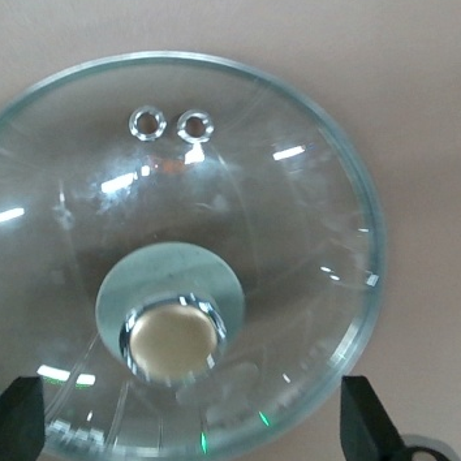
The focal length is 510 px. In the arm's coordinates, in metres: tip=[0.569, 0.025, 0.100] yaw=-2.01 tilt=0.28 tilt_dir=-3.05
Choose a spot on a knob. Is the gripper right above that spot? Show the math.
Knob: at (176, 343)
Where the gripper would land: (182, 305)
Error right in the image ≈ -0.004 m
Error up in the image ≈ -0.016 m
Image right, in the arm's axes = (cos(yaw), sin(yaw)) = (cos(-2.01), sin(-2.01)) = (-0.425, -0.905)
Image up, in the arm's axes = (-sin(yaw), cos(yaw)) = (0.905, -0.425)
Move = error right × image right + error up × image up = -0.004 × (-0.425, -0.905) + (-0.016) × (0.905, -0.425) = (-0.013, 0.010) m
New position = tip + move = (0.569, 0.025) + (-0.013, 0.010) = (0.556, 0.035) m
Distance to move = √((-0.013)² + 0.010²) = 0.016 m
Lined up (within 0.02 m)? 0.016 < 0.02, so yes
